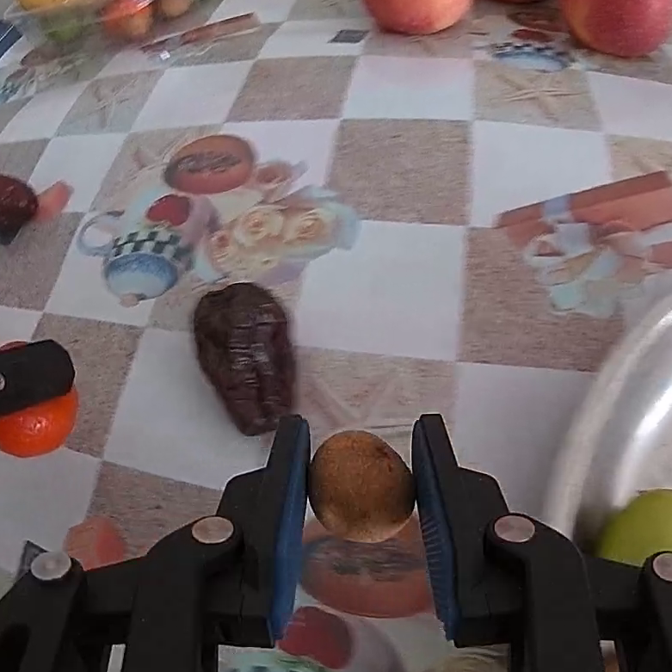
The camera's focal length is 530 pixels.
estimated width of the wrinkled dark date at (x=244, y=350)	33 mm
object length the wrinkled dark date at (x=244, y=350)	53 mm
